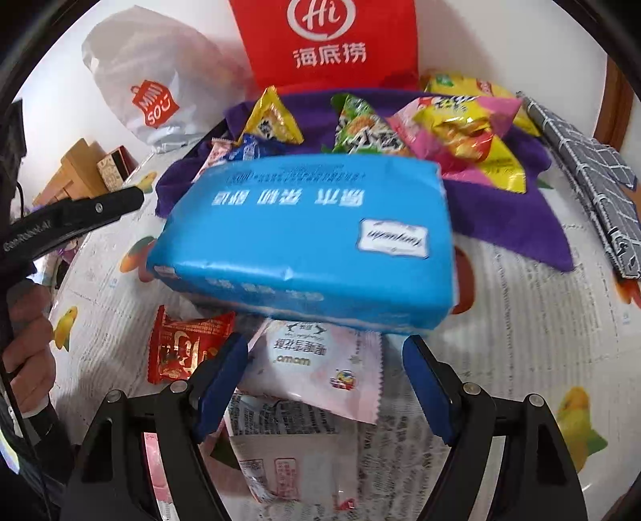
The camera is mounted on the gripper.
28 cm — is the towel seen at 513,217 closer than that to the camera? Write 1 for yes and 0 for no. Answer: 1
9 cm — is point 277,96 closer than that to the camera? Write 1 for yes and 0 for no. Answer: 0
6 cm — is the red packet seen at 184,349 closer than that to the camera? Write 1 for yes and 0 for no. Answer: 0
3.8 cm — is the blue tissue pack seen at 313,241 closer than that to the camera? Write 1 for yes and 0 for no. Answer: 0
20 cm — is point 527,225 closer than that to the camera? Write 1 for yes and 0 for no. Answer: 1
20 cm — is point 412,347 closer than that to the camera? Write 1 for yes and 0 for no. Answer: 1
